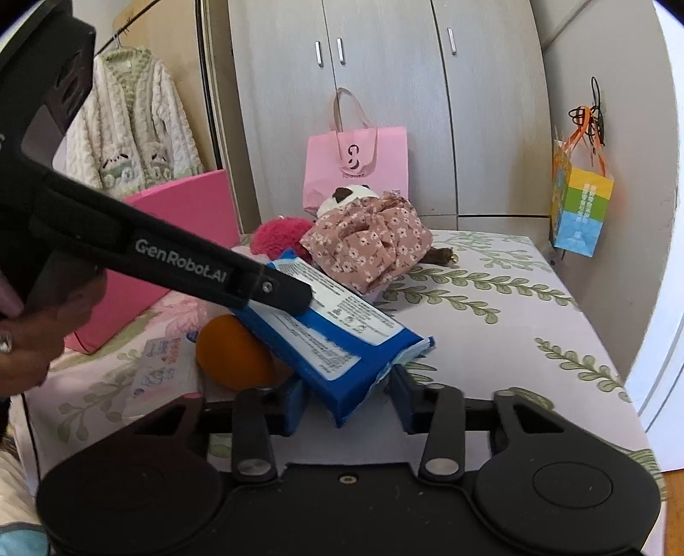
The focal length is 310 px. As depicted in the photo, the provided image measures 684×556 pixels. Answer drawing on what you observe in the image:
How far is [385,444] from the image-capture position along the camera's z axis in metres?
0.13

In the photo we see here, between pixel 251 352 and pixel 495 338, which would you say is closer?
pixel 251 352

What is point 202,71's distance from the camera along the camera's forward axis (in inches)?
26.48

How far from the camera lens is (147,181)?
91.8cm

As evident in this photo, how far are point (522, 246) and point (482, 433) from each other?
282 millimetres

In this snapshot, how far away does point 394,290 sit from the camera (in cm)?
25.7

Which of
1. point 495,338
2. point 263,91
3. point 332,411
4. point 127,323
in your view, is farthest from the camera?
point 263,91

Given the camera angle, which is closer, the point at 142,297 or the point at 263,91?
the point at 142,297

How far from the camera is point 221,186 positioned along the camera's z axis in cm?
39.0

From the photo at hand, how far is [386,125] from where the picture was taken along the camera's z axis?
888 millimetres

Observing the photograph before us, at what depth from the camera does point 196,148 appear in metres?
1.05

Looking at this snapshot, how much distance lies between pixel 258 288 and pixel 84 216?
7.5cm

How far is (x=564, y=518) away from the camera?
0.117ft

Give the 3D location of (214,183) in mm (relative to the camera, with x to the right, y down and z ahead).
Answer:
(-174, -160, 375)

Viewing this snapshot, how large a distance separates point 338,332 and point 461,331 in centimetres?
9.2

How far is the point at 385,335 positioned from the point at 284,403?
0.07 meters

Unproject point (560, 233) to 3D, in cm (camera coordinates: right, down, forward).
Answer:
(47.1, -15.8, 58.2)

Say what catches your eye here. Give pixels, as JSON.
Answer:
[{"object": "pink open box", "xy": [184, 223]}]
